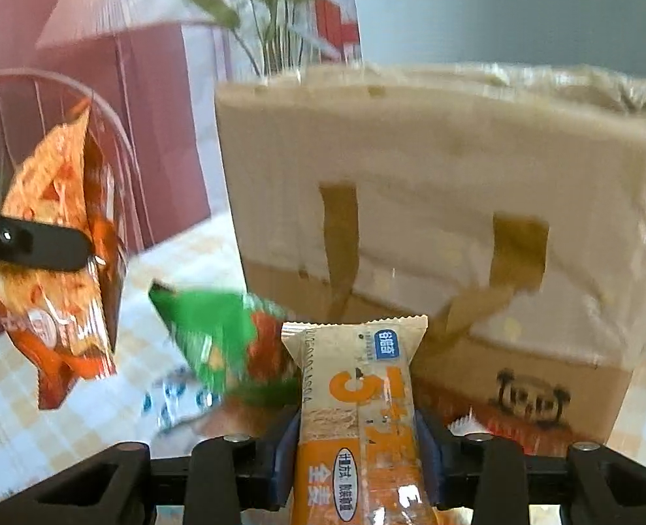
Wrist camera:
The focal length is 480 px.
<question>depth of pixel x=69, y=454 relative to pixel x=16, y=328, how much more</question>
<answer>14.1cm</answer>
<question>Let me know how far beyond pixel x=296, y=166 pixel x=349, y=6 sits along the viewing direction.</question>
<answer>55.3cm</answer>
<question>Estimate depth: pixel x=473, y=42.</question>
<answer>117.6cm</answer>
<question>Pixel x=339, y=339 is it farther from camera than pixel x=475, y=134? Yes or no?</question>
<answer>no</answer>
